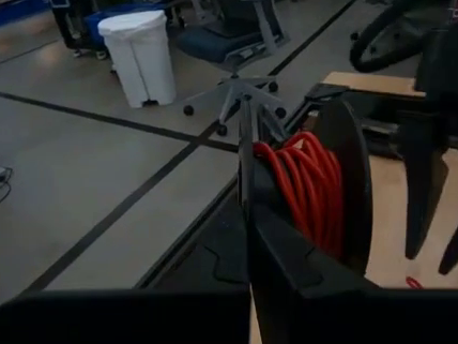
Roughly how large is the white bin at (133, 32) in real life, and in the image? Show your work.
Real size ≈ 61.1 cm
Opposite edges: (130, 14), (142, 103)
Size in pixels = √((142 - 130)² + (103 - 14)²) = 90 px
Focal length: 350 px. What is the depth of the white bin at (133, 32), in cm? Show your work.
Distance = focal length · real size / size in pixels = 350 · 61.1 / 90 = 237.6 cm
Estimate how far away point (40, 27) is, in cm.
485.2
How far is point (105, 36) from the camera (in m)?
2.267
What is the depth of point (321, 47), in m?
2.965
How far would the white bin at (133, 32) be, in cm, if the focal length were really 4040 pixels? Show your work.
Distance = focal length · real size / size in pixels = 4040 · 61.1 / 90 = 2742.7 cm
